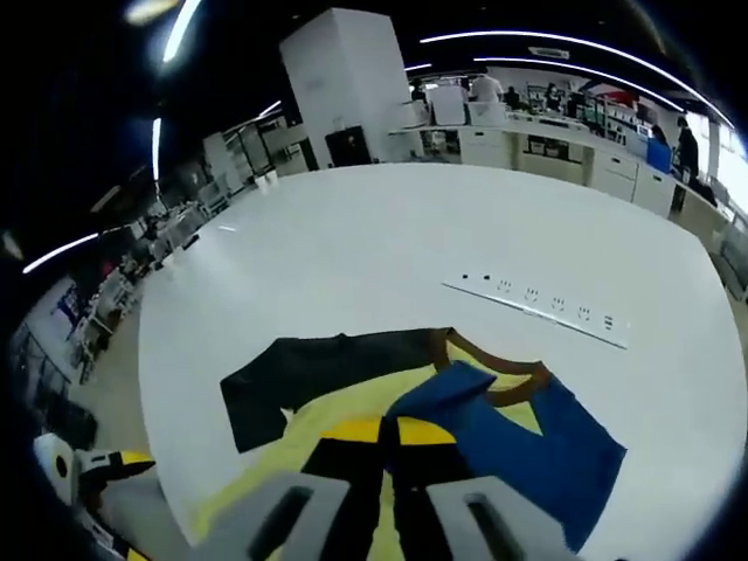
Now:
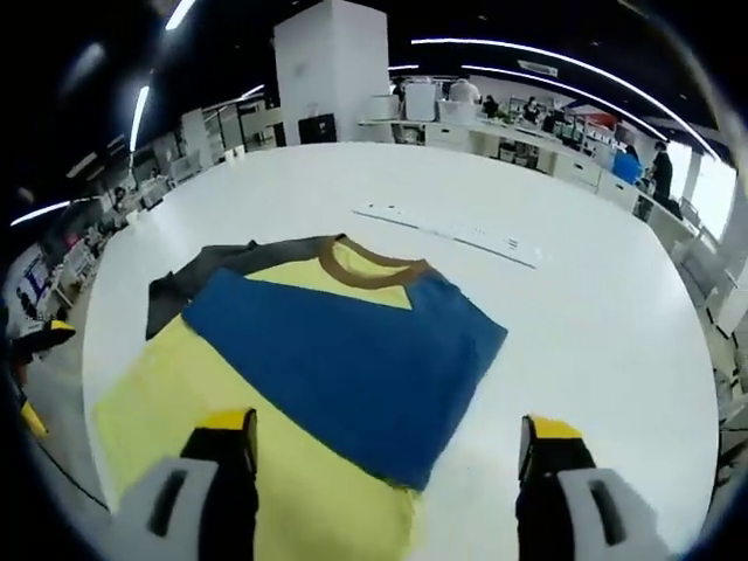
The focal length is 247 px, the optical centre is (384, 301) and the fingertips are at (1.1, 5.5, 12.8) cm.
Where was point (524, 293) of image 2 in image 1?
[621, 388]
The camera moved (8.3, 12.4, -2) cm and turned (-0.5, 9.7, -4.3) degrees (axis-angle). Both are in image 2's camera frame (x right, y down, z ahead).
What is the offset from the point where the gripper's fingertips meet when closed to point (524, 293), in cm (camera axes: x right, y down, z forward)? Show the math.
Match in image 1: (621, 388)
Lens distortion: too large to triangulate
Depth by eye ≈ 23.9 cm
Right of the camera ≈ 15.2 cm
Down from the camera ≈ -0.8 cm
From the fingertips = (right, down, depth) - fingertips = (15.2, -0.8, 23.9) - (1.1, 5.5, 12.8) = (14.1, -6.3, 11.1) cm
Between the fingers? no
